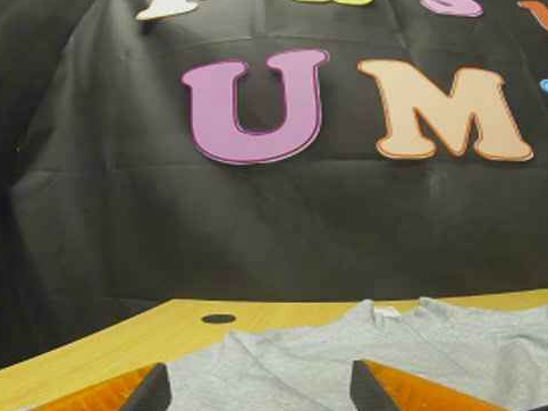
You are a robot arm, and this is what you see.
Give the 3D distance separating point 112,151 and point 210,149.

21.1 cm.

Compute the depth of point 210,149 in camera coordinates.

67.6 cm.

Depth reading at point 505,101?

65.1 cm.

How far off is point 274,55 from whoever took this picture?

70.0 cm.

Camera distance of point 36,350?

62.9 cm.

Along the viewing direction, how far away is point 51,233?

66.6 cm.

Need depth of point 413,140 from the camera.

64.3 cm.

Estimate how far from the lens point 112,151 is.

69.1 cm.

